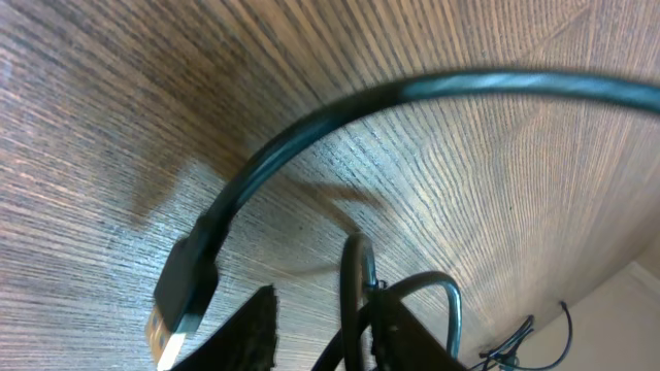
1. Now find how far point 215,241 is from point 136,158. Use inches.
Around 1.0 inches, point to point.
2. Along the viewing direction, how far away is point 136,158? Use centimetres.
About 7.7 centimetres.
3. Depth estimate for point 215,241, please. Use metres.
Somewhere near 0.077 metres.
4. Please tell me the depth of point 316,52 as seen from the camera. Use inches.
Maybe 3.2 inches.
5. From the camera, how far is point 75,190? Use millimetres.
Point 75,190 sits about 75 millimetres away.
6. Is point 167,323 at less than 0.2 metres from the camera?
yes
